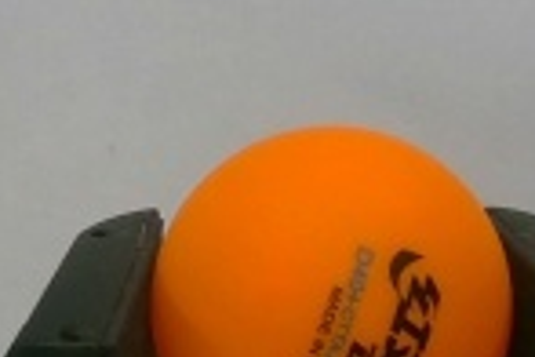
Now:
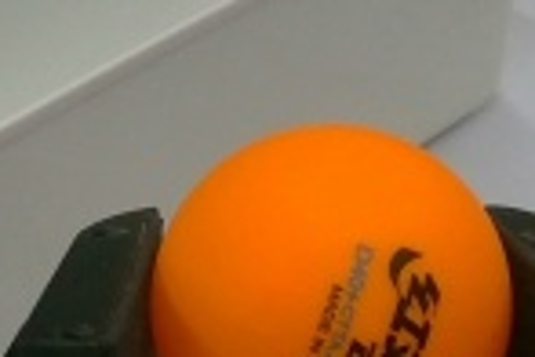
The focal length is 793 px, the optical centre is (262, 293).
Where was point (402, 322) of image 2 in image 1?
moved
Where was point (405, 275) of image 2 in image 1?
moved
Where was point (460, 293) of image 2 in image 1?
moved
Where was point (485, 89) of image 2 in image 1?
out of view
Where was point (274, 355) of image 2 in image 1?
moved
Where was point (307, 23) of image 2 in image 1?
out of view
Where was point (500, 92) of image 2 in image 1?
out of view
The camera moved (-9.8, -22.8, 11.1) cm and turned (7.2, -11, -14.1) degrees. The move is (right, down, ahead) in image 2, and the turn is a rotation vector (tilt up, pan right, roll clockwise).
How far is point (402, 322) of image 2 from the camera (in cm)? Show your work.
Same point in image 1: it moved, so can't triangulate
Estimated depth ≈ 8.2 cm
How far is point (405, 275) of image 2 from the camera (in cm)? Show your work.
Same point in image 1: it moved, so can't triangulate
Estimated depth ≈ 8.2 cm
